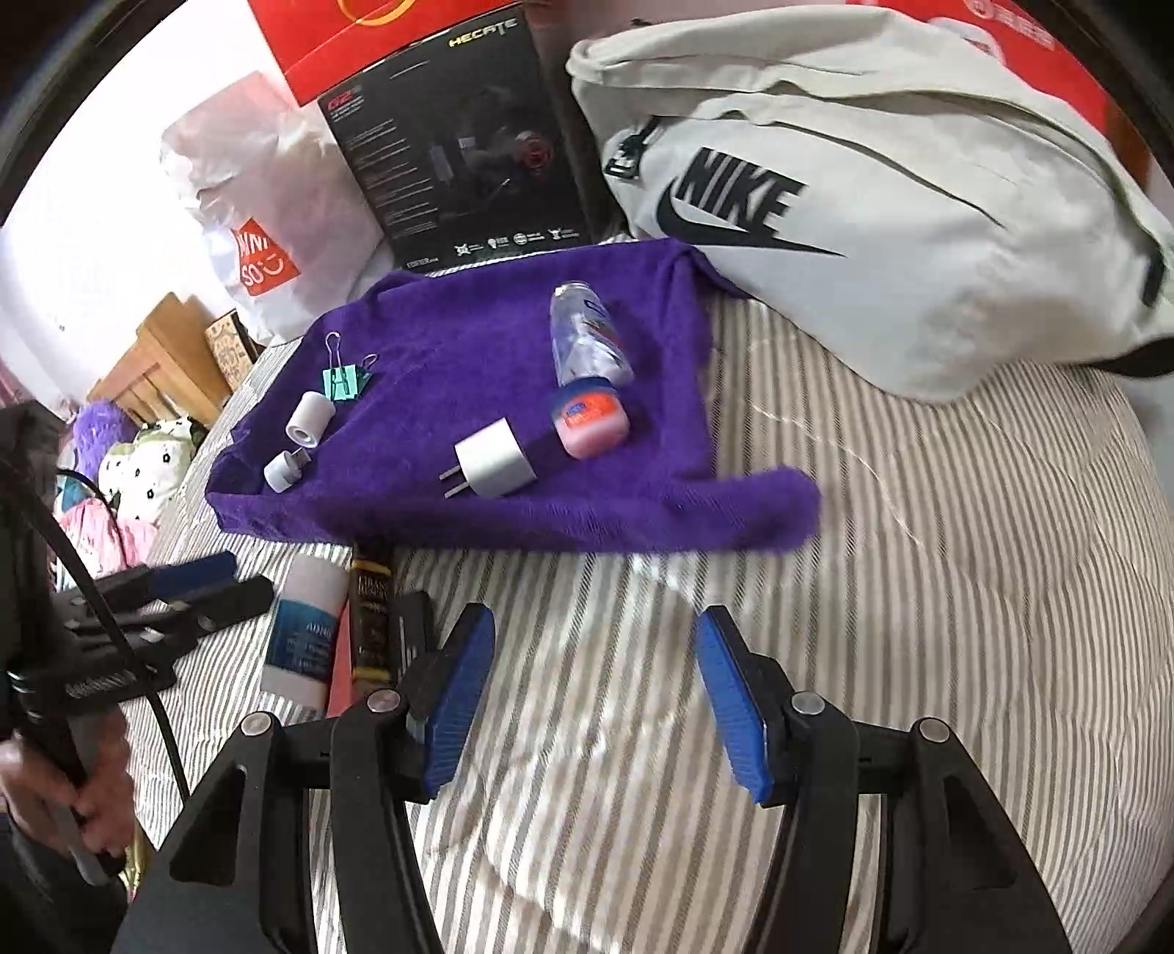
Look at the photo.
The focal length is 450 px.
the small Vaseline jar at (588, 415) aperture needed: 3.3 centimeters
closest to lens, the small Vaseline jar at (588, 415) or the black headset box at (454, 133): the small Vaseline jar
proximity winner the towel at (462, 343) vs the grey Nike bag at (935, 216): the grey Nike bag
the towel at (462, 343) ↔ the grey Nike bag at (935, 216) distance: 29.8 centimeters
